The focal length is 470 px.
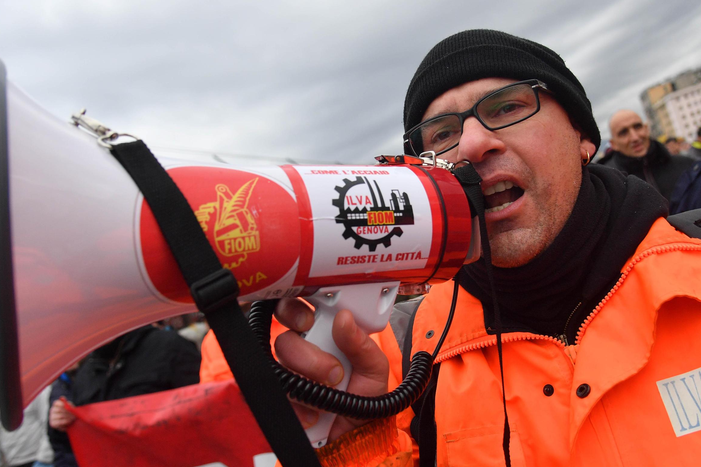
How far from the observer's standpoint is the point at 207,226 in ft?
3.21

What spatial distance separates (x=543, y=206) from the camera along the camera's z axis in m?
1.57

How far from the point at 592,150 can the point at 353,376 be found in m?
1.43

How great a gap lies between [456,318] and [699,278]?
2.45 feet

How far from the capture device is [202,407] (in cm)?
266

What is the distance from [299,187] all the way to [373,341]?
0.48 meters

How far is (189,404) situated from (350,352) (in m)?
1.79

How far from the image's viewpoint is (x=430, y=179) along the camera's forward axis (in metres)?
1.30

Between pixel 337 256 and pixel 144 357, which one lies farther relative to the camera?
pixel 144 357

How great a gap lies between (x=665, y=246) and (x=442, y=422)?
0.89 m

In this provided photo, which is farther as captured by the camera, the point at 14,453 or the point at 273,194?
the point at 14,453

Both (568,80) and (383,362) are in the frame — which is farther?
(568,80)

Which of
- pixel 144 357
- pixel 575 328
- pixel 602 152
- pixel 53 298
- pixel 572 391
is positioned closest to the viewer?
pixel 53 298

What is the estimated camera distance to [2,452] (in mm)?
4812

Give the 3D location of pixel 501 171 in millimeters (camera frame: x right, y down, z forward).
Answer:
(519, -212, 1563)

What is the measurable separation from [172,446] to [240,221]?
2131 millimetres

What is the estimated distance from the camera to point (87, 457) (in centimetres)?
281

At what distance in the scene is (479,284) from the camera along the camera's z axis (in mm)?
1643

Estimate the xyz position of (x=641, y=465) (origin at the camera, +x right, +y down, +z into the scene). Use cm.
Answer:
(77, 61, 117)

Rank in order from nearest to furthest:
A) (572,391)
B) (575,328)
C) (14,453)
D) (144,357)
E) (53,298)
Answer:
(53,298) → (572,391) → (575,328) → (144,357) → (14,453)

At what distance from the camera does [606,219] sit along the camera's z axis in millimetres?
1591

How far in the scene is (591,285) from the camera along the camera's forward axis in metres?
1.45

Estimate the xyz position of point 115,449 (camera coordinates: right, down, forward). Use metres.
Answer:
(-1.31, 1.22, 2.72)
